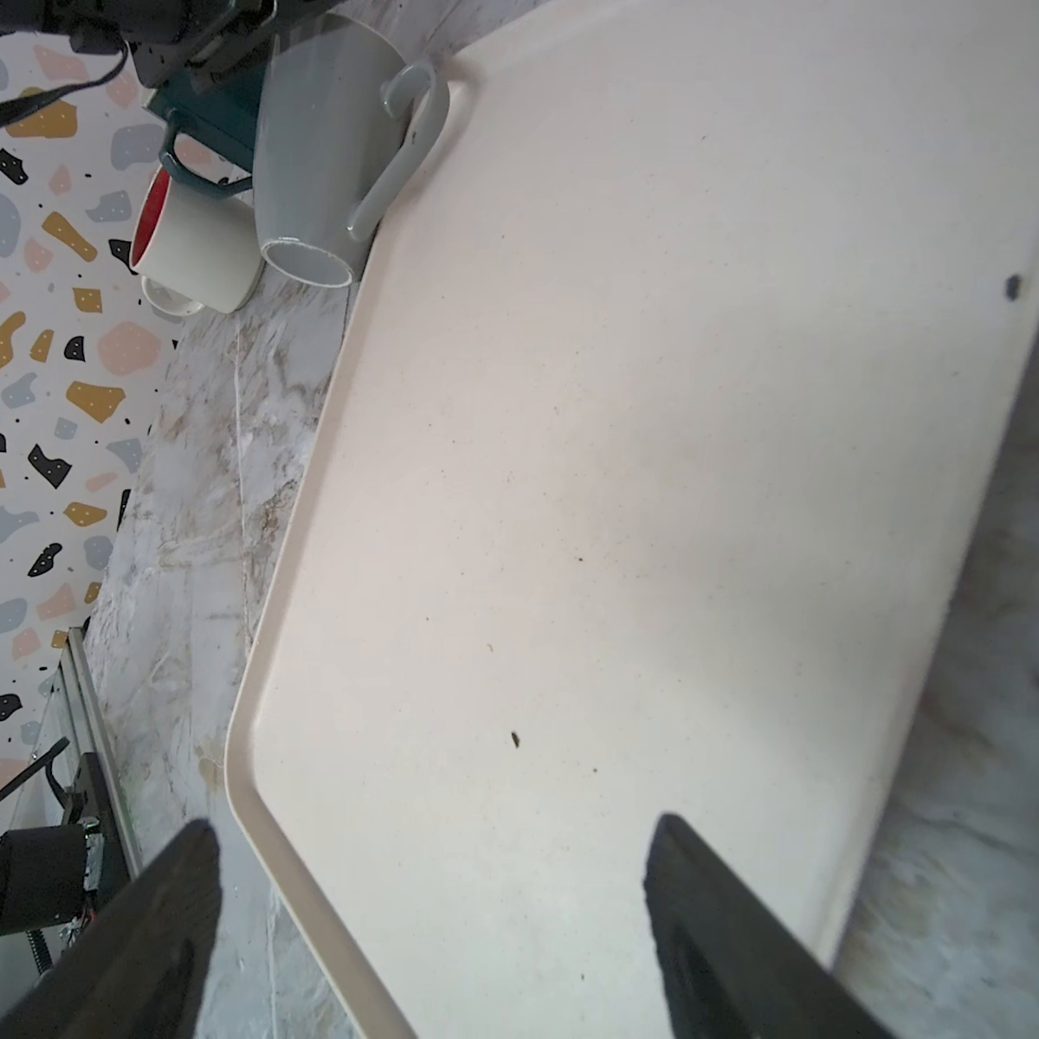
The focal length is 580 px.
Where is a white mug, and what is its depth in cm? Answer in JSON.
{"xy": [195, 254], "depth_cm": 43.6}
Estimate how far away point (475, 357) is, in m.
0.25
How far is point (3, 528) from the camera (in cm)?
62.9
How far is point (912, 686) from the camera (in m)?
0.12
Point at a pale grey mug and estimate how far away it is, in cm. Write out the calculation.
Pixel: (338, 157)
Edges: (259, 112), (399, 191)
Apparent span = sqrt((399 - 259)^2 + (191 - 112)^2) = 161 px
Real span: about 8.1 cm
Distance = focal length * real span / apparent span = 580 * 8.1 / 161 = 29.2 cm
